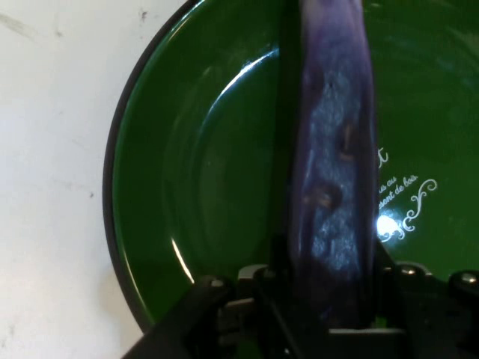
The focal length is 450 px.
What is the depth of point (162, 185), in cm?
21.5
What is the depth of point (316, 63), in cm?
16.3
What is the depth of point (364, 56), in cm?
16.4
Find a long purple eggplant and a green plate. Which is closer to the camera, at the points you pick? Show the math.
Long purple eggplant: at (334, 171), depth ≈ 15.6 cm
Green plate: at (202, 179), depth ≈ 22.0 cm
Compare the depths: 15.6 < 22.0
Answer: long purple eggplant
